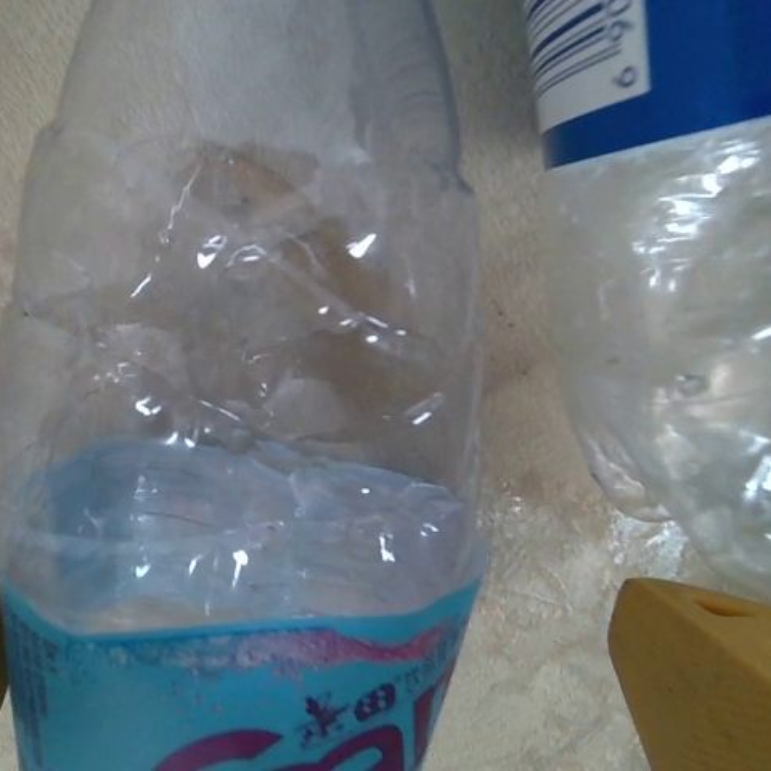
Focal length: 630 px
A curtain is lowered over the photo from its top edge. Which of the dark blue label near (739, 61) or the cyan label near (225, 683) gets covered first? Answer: the dark blue label
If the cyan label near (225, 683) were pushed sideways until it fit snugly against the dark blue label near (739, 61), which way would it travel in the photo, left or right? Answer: right
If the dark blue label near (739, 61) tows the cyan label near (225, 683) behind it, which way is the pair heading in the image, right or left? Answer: right
